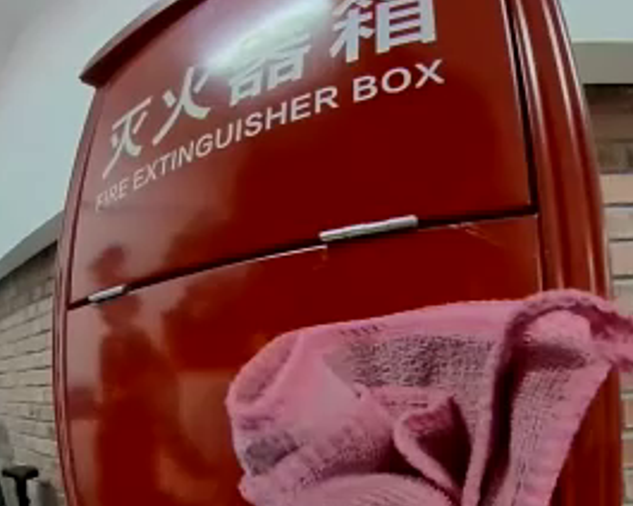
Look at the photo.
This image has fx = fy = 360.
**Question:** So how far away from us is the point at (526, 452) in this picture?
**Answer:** About 6.7 centimetres.

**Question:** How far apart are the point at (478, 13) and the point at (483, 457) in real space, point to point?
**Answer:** ~16.3 centimetres

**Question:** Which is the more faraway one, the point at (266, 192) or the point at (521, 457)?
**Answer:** I think the point at (266, 192).

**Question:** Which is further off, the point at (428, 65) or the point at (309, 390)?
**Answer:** The point at (428, 65) is deeper.

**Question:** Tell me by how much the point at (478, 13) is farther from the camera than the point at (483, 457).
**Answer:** Close to 5.3 centimetres.

